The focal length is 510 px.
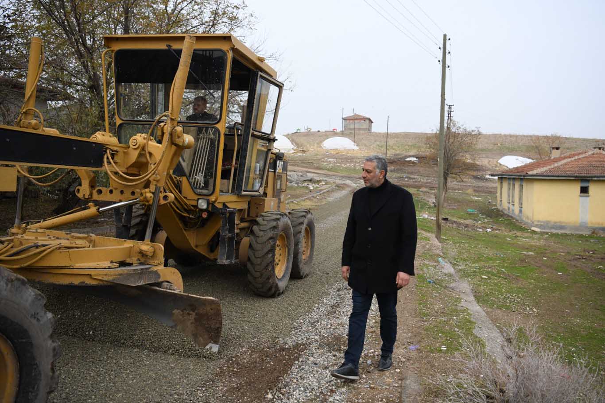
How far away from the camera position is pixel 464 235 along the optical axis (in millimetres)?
21250

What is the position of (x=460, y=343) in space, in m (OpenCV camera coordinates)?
(1.74, 1.56, 5.64)

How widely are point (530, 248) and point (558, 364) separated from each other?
1562 cm

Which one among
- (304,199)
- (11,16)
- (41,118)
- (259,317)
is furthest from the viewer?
(304,199)

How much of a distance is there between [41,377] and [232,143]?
180 inches

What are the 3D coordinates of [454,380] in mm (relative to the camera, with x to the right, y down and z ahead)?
(1246, 1463, 4207)

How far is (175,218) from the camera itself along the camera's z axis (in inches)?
249

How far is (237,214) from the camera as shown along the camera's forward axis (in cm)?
718

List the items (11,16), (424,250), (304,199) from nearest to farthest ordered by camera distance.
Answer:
(11,16), (424,250), (304,199)

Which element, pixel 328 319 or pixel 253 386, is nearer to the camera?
pixel 253 386

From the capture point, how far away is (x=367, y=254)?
15.3ft

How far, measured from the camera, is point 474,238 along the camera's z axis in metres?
20.6

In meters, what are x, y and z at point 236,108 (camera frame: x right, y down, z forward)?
(-1.08, -1.52, 8.40)

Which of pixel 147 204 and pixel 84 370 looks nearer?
pixel 84 370

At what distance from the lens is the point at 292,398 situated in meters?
4.23

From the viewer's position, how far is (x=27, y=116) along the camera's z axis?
4320 millimetres

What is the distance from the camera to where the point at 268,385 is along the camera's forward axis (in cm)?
442

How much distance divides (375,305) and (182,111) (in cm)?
368

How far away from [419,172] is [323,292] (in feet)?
156

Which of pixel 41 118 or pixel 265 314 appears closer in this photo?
pixel 41 118

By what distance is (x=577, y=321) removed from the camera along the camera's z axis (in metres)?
8.70

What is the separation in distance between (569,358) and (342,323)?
2.94m

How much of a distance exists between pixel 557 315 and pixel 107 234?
8713mm
